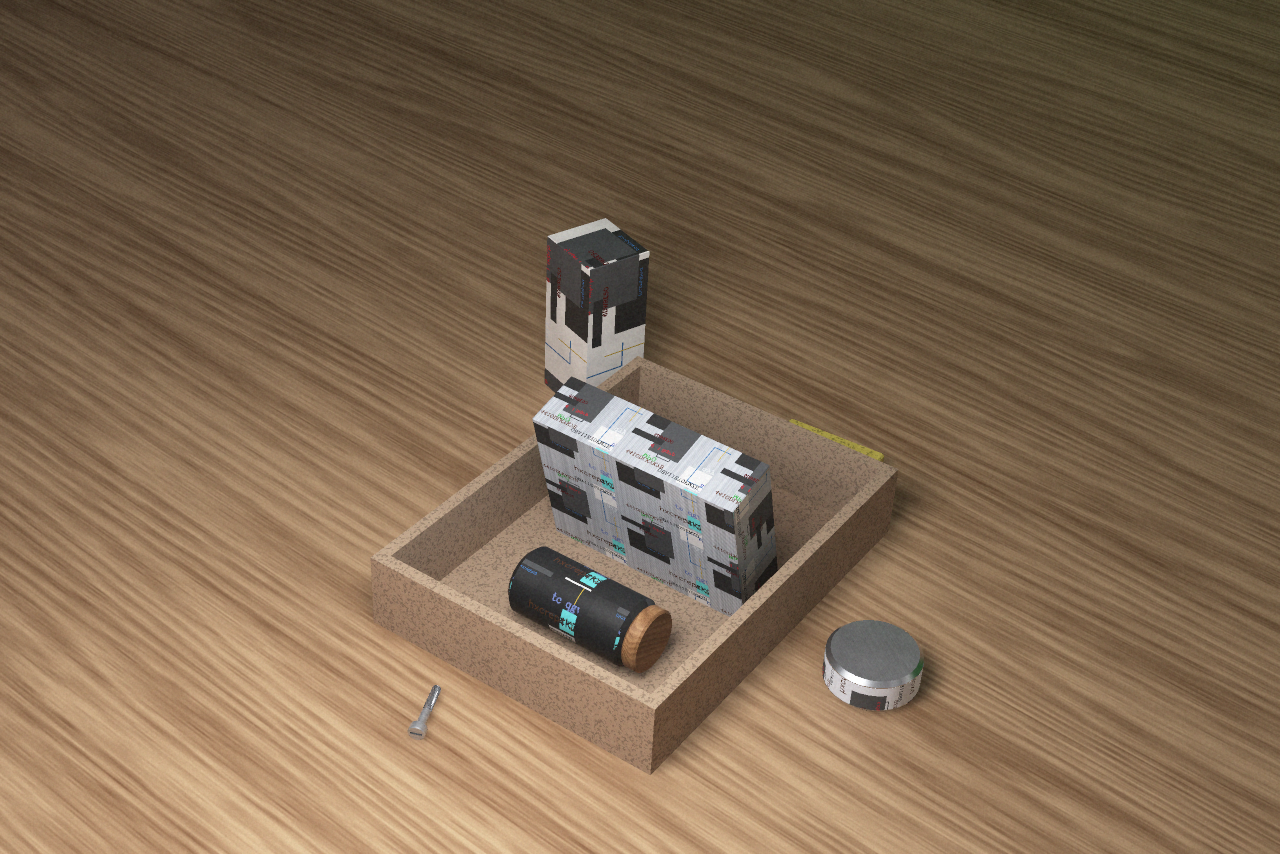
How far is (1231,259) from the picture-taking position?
2.24 m

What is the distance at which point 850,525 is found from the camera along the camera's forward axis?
66.88 inches

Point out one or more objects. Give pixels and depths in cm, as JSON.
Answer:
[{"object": "bolt", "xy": [419, 725], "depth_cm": 153.8}, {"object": "box", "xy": [593, 303], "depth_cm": 183.8}]

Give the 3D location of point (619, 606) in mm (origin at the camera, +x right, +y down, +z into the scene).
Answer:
(-17, 153, 1592)

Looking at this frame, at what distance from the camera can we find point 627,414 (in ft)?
5.38

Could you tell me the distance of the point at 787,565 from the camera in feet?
5.35

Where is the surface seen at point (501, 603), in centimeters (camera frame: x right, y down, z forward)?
(-12.5, 15.9, 168.1)

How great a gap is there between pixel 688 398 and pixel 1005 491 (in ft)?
1.08

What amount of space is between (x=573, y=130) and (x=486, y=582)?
90.3cm

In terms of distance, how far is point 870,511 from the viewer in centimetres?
173.0

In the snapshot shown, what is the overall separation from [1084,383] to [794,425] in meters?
0.40

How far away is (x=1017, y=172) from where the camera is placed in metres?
2.40

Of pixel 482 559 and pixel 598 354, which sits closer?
pixel 482 559

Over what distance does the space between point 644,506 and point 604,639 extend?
12.5cm

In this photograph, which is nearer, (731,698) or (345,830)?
(345,830)

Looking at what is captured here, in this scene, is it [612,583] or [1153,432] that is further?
[1153,432]

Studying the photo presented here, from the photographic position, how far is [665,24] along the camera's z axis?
106.89 inches

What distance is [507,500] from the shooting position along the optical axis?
5.740ft
